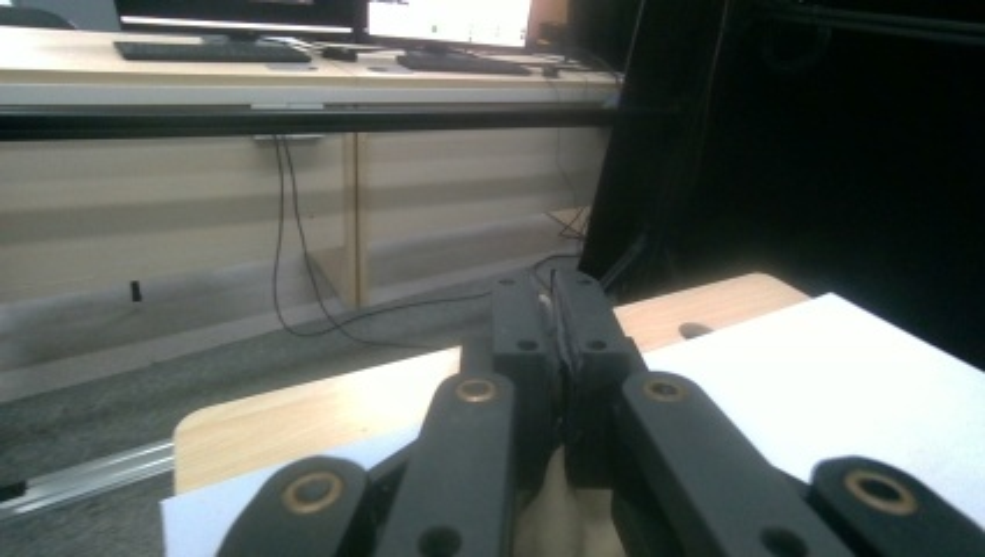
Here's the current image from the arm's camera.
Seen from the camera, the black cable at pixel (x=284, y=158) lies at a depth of 125.6 cm.
